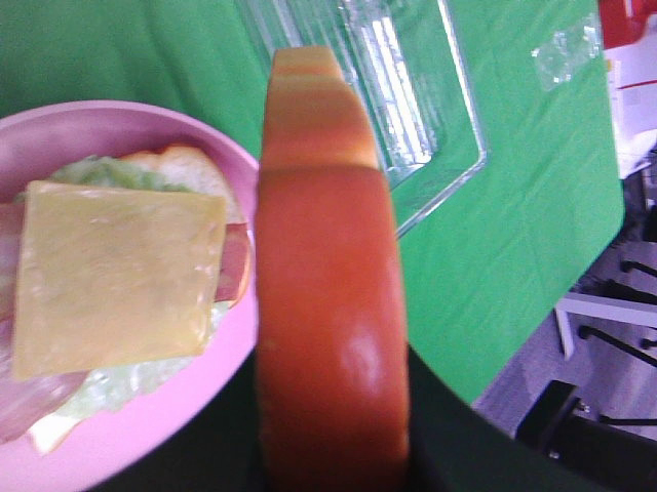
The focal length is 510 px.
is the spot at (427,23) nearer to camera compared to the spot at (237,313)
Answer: Nope.
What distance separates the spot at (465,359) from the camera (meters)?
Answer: 0.461
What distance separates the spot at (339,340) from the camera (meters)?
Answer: 0.062
